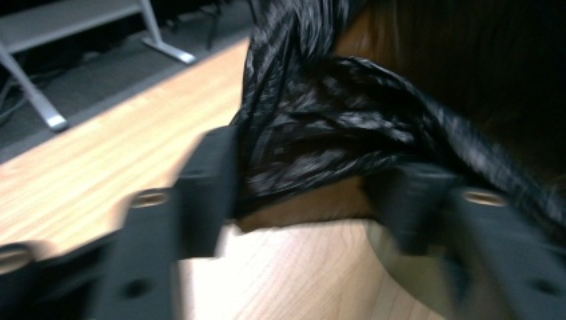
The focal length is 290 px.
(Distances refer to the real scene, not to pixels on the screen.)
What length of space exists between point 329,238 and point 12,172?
0.322m

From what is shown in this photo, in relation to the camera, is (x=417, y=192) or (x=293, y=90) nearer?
(x=417, y=192)

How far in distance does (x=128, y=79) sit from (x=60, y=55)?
43.7cm

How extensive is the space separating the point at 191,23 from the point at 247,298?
2.297 metres

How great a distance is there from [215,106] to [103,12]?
67.58 inches

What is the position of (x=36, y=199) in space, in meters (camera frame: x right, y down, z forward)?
(-0.231, 0.037, 0.269)

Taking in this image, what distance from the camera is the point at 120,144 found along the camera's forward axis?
317 millimetres

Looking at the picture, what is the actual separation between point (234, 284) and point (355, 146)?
15.8 centimetres

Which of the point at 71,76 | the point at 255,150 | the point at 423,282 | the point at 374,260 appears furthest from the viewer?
the point at 71,76

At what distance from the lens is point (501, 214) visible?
0.215ft

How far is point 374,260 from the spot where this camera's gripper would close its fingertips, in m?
0.151

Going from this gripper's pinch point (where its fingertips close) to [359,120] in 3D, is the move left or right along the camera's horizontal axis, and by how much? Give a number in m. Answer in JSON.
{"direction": "right", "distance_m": 0.022}

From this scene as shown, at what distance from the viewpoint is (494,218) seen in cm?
6.4

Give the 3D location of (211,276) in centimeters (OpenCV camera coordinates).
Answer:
(-5.3, 8.6, 21.4)

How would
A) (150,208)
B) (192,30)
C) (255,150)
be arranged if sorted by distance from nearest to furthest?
(150,208) → (255,150) → (192,30)

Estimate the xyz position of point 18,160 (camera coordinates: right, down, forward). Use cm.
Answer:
(-28.1, 0.0, 30.4)

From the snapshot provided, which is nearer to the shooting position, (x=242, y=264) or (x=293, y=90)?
(x=293, y=90)

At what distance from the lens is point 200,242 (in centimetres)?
8.1

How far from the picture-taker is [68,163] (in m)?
0.299

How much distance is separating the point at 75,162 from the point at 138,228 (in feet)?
0.994

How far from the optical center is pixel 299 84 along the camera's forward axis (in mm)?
108

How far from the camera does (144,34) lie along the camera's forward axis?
197.1 centimetres

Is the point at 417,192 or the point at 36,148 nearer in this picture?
the point at 417,192

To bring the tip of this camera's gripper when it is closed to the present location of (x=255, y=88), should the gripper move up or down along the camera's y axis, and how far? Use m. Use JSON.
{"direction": "up", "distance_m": 0.021}

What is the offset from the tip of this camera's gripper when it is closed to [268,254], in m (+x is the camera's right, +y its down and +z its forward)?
(-0.016, 0.078, 0.117)

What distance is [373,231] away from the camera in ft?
0.751

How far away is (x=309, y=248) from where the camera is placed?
0.227 m
